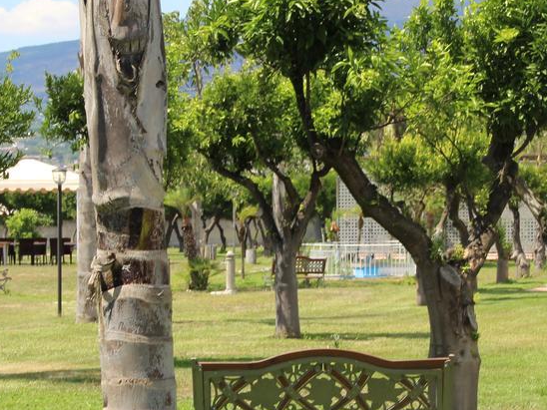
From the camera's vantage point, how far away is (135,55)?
4574 mm

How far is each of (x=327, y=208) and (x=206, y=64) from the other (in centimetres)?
3745

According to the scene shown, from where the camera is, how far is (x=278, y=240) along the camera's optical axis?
23281 mm

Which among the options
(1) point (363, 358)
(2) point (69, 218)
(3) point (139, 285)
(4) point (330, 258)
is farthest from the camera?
(2) point (69, 218)

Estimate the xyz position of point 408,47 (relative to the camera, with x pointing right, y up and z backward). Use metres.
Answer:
(1.31, 1.53, -12.91)

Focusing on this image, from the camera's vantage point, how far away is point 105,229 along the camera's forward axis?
15.4ft

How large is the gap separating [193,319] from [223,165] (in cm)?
494

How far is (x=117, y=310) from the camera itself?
468 centimetres

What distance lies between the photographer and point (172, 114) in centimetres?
2151

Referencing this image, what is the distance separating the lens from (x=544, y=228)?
50.4ft

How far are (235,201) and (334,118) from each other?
37050 millimetres

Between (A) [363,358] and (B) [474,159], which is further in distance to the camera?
(B) [474,159]

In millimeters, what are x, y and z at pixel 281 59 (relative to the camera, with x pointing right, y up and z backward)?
(71, 1194, -10965)

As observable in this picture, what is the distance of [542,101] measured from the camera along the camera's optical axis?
1181cm

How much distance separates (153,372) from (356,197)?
6.40m

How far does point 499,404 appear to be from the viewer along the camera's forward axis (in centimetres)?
1361

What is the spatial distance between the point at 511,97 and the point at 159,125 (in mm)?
7574

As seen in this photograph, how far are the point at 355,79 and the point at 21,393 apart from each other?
6.29 m

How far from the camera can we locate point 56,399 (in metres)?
14.3

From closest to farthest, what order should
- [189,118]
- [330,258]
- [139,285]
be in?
[139,285], [189,118], [330,258]

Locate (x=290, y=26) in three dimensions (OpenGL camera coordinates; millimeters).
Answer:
(141, 1420, -10638)

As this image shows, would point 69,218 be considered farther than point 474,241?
Yes

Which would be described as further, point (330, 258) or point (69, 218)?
point (69, 218)
